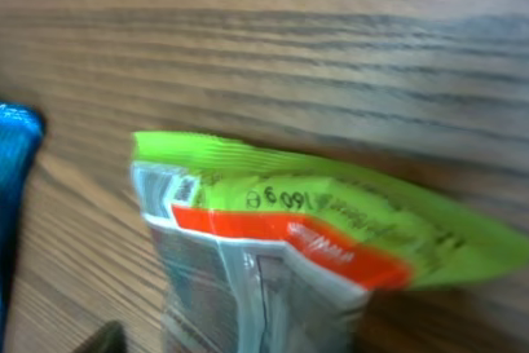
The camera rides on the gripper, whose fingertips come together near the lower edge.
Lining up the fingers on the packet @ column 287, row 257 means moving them 0.020 meters right and 0.003 meters up.
